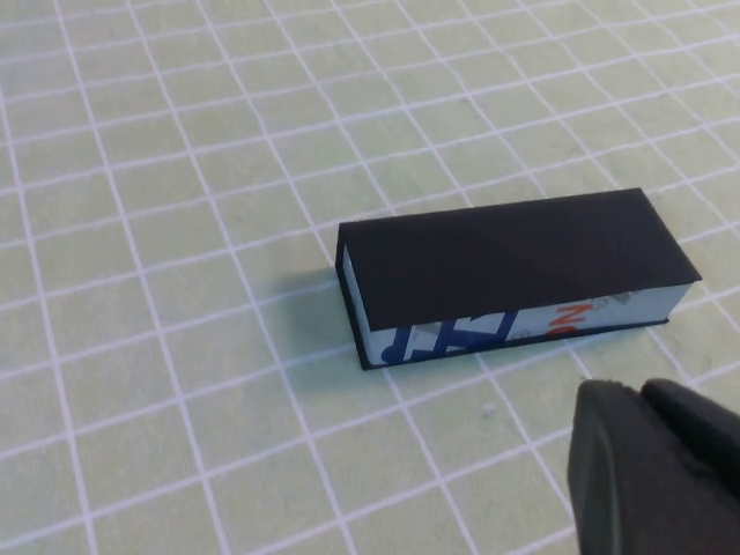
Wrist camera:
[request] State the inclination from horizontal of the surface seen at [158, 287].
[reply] 0 deg
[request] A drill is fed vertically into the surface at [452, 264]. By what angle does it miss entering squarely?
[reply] 2 deg
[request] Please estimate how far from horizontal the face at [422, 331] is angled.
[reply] 87 deg
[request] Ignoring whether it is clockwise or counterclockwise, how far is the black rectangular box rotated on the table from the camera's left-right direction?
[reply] 13 deg
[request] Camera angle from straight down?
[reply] 39 deg
